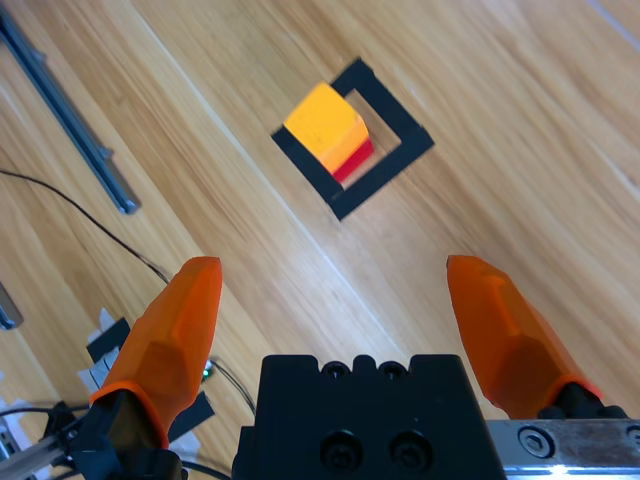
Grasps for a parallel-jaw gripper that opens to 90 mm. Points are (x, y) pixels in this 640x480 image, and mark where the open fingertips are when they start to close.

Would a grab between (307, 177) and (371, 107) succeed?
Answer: Yes

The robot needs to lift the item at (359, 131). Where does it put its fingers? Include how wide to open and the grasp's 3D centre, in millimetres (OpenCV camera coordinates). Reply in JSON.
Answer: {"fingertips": [[302, 164], [362, 104]], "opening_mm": 62, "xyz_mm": [9, -84, 291]}

